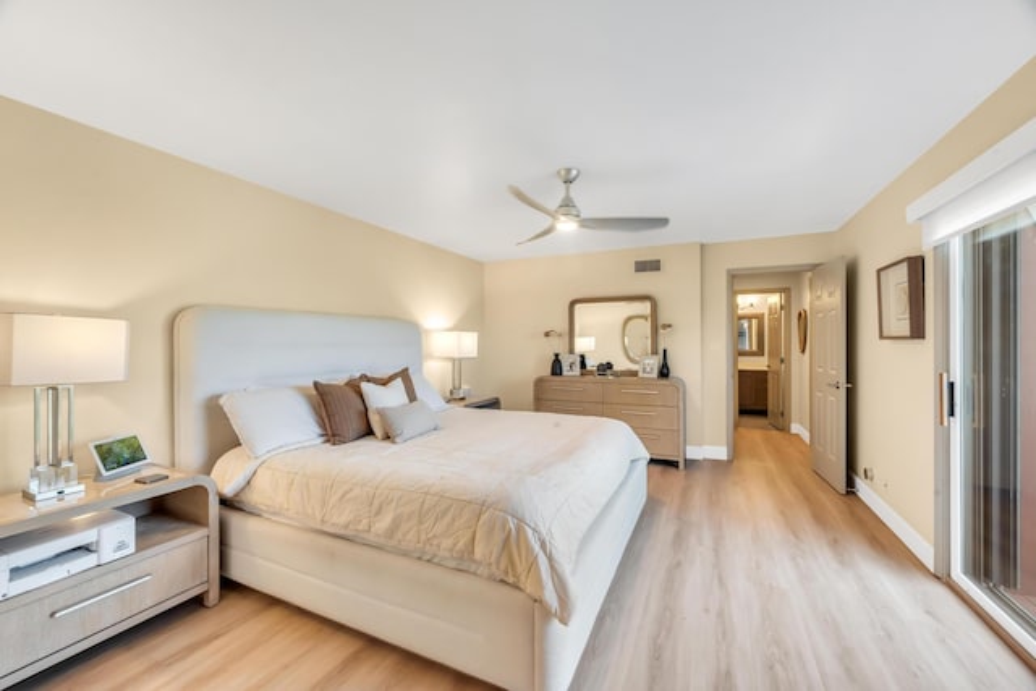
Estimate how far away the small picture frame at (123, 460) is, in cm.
210.9
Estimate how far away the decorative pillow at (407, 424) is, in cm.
264.8
